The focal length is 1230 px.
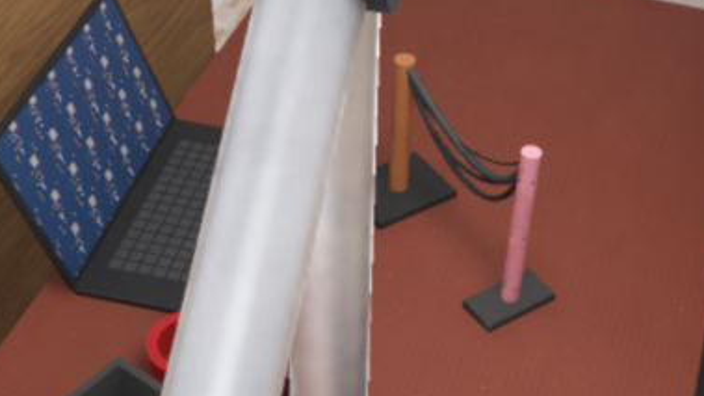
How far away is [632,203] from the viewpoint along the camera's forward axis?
1687 mm

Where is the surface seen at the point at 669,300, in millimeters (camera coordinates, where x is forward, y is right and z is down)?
(1548, 407, 130)

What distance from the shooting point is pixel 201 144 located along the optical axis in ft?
5.728

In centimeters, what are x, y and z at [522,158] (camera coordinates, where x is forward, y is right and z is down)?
(137.5, 19.2, -4.4)

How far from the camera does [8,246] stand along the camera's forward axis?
1.880m

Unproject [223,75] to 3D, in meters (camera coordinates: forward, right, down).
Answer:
(1.891, -0.193, -0.184)

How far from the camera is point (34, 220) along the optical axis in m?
1.476

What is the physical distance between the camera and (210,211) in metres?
0.496

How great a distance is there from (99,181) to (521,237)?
54.9 cm

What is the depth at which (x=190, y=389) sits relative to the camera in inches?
18.59

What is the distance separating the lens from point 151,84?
1.738 metres

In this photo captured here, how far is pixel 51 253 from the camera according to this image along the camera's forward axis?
4.918 feet

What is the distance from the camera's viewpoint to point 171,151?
1734mm
